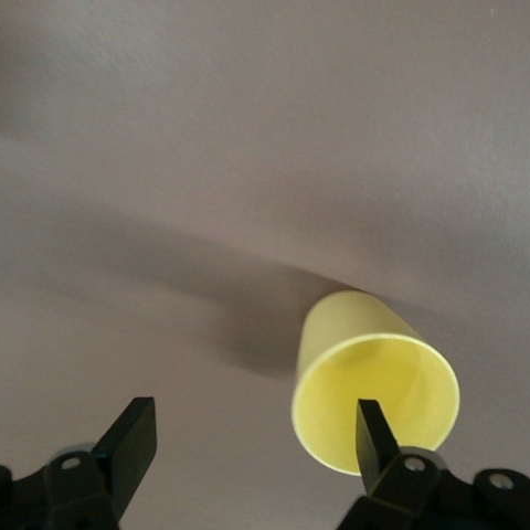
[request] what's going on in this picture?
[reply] a yellow cup sits on a plain greyish surface, with the black jaws of a gripper reaching in from the bottom edge.
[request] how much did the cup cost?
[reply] can't tell from the photo
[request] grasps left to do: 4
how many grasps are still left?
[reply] there are 4 grasps left.
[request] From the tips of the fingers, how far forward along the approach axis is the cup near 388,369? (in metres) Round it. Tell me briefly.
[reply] Approx. 0.09 meters.
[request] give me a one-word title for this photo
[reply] cup
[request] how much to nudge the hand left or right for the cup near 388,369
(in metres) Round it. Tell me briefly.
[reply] From here, 0.07 meters right.
